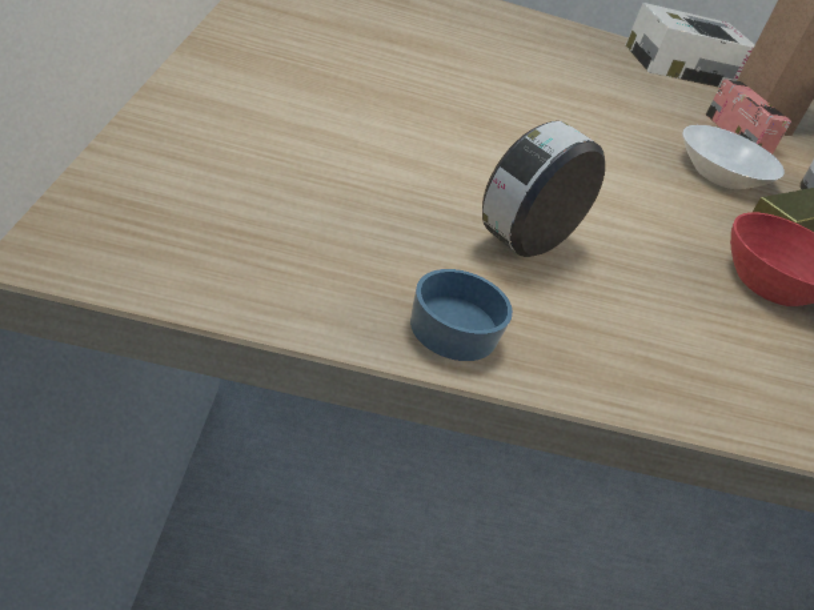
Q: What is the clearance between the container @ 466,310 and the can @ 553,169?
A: Approx. 1.9 in.
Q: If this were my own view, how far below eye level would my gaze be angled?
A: Approx. 37 degrees.
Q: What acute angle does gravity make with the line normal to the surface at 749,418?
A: Approx. 0 degrees.
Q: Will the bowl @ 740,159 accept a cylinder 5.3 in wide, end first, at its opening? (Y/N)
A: N.
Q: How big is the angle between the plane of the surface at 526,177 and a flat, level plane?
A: Approx. 60 degrees.
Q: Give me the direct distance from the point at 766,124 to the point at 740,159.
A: Approx. 2.2 in.
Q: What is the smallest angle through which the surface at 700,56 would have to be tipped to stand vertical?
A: Approx. 0 degrees.
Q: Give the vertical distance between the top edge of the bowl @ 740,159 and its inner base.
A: Approx. 0.7 in.
